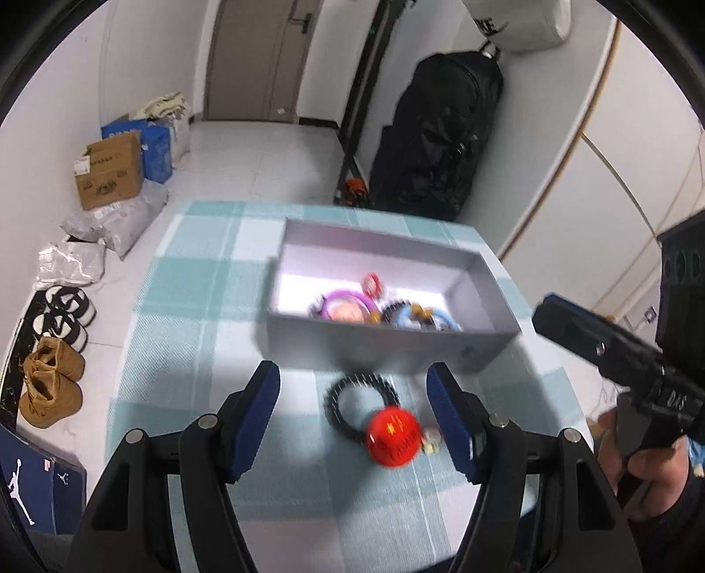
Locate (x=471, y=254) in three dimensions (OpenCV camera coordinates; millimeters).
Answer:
(114, -44, 238)

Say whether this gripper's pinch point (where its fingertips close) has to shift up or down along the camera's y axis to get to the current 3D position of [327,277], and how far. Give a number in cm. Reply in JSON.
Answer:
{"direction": "up", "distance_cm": 5.6}

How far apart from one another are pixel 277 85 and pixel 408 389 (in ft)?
8.114

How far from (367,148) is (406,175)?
858 millimetres

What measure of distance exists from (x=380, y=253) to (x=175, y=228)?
0.222 m

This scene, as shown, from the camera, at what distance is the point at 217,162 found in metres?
1.244

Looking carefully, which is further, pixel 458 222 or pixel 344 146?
pixel 344 146

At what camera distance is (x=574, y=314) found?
0.305 ft

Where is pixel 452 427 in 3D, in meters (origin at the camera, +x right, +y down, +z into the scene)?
(0.033, 0.042, 0.079)

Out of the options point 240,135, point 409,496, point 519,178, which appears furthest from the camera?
point 240,135

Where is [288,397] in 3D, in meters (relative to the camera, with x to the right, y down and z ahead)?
(-0.042, 0.065, 0.171)

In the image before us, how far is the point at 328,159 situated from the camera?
1549 millimetres

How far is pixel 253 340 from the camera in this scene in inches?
7.59

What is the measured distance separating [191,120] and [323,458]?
2606 millimetres

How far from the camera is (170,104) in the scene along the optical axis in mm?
792

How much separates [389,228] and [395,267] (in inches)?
4.67

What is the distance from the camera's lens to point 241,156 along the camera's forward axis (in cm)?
134.4

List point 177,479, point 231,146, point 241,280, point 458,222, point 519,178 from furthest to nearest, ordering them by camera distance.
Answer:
point 231,146, point 458,222, point 519,178, point 241,280, point 177,479

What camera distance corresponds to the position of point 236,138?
5.026 ft

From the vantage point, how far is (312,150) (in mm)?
1601

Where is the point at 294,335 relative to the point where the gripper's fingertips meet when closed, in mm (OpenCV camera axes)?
(-33, -15, 22)

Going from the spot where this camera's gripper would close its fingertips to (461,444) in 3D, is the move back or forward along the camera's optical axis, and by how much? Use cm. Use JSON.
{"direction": "back", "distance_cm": 6.1}

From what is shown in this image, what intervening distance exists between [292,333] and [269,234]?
0.166 m

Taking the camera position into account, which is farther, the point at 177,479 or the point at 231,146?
the point at 231,146

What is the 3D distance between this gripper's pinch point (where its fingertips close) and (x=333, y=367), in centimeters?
5.7

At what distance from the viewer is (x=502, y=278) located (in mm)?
334
